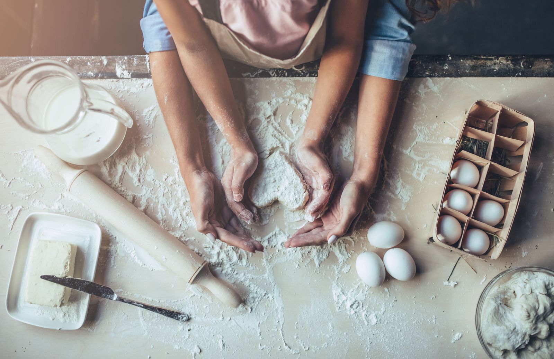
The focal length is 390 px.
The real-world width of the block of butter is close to 2.6 in.
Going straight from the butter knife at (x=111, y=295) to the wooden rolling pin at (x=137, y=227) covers 4.3 in.
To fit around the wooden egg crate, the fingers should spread 4.5 in.
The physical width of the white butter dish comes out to 5.0 in.
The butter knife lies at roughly 23.2 in from the camera.
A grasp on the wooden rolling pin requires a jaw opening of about 1.7 in.
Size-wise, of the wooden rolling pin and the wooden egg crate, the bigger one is the wooden rolling pin.
